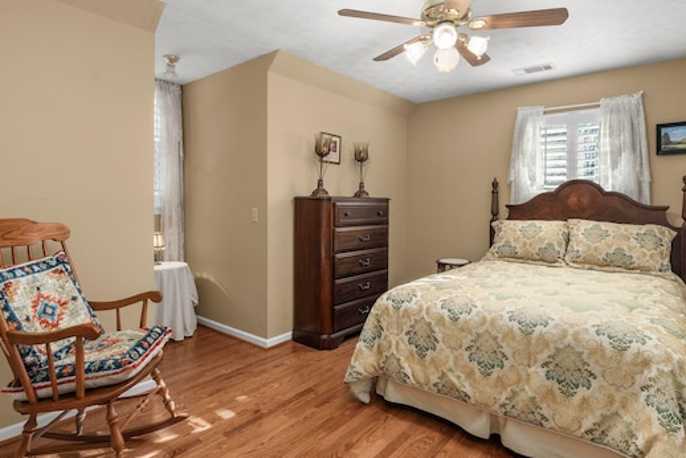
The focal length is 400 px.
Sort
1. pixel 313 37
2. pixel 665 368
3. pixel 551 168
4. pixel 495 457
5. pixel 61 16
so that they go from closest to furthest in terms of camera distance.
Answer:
pixel 665 368 < pixel 495 457 < pixel 61 16 < pixel 313 37 < pixel 551 168

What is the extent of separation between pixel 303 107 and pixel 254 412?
2528 mm

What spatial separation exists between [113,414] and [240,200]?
7.04 feet

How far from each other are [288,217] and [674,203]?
3307mm

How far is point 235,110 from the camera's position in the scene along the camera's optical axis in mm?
3679

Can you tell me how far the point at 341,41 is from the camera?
304 cm

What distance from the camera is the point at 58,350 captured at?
2.03 meters

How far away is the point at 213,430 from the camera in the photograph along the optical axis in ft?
7.41

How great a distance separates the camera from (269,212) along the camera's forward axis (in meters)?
3.47

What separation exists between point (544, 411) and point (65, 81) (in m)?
3.07

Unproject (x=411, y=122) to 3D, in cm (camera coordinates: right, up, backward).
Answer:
(86, 133, -493)

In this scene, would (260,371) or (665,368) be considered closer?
(665,368)

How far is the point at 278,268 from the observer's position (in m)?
3.58

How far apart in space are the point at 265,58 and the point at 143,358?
8.14 feet

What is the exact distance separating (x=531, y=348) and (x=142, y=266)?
7.89 ft

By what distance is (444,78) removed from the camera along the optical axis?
3.84 metres

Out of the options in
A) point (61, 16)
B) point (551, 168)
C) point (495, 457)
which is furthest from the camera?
point (551, 168)

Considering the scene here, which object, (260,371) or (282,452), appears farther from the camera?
(260,371)

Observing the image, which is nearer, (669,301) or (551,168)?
(669,301)

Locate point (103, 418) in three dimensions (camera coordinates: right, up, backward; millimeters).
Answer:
(-1356, -1079, -2442)

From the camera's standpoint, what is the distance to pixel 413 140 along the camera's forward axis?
490cm

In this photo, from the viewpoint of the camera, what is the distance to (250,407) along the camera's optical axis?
8.25 ft

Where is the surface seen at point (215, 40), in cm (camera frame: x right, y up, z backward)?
(-97, 144, -307)
